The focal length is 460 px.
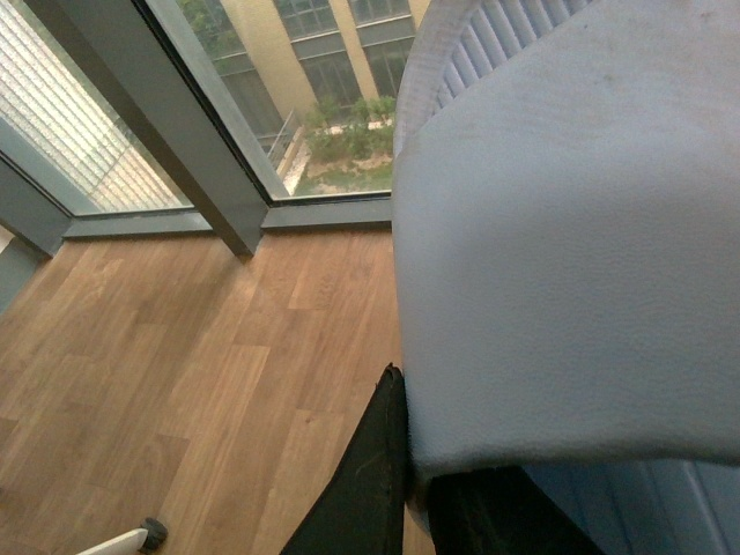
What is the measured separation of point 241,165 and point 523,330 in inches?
47.86

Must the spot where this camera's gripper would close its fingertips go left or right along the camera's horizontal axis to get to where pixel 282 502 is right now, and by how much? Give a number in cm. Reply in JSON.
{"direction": "left", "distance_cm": 16.1}

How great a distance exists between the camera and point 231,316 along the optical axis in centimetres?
114.8

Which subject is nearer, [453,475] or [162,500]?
[453,475]

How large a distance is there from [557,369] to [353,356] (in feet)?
3.05

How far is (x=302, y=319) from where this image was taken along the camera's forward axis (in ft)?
3.56

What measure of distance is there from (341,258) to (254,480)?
559 mm

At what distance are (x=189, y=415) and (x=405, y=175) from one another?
1.02 m

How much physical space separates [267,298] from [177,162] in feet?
1.25

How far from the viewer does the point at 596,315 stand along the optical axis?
0.06 metres

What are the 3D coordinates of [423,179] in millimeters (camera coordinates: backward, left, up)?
(-87, -10, 20)

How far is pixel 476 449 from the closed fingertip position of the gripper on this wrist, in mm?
34

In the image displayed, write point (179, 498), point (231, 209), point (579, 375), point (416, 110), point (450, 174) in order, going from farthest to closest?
point (231, 209), point (179, 498), point (416, 110), point (450, 174), point (579, 375)

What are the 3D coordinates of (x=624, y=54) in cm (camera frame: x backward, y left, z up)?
(-7.3, -4.1, 3.7)

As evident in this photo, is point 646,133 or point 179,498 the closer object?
point 646,133

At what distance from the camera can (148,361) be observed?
112.3 cm

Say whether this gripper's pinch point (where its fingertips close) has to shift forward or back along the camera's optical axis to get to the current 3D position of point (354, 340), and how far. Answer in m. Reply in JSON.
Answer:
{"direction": "forward", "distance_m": 0.905}

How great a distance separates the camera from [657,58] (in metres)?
0.07

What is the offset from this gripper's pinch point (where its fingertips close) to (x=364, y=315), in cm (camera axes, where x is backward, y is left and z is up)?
(-94.4, 2.0, -4.8)

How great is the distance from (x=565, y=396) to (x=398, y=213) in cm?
4.8

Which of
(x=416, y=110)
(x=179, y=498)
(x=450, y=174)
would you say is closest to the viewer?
(x=450, y=174)

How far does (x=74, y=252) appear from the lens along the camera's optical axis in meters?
1.57

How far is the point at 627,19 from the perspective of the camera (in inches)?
2.99

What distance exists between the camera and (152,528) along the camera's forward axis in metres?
0.84

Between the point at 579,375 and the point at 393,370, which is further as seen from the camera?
the point at 393,370

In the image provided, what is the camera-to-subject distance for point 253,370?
1019 millimetres

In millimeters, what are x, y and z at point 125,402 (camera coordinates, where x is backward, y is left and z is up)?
(-1057, 563, -274)
